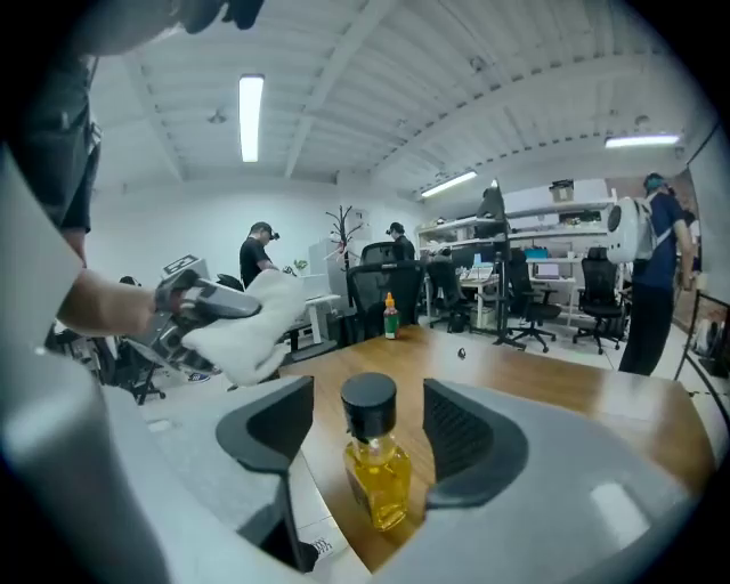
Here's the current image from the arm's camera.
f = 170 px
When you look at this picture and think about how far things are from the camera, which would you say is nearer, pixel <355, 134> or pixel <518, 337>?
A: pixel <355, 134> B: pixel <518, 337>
B
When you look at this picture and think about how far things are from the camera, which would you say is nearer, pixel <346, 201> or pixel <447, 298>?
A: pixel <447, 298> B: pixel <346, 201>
A
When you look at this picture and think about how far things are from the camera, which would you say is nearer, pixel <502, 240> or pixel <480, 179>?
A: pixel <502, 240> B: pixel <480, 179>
A
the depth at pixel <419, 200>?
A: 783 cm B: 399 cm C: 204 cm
B
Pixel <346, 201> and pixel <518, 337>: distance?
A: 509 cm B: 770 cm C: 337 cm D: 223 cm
C
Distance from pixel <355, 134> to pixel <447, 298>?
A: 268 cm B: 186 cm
A
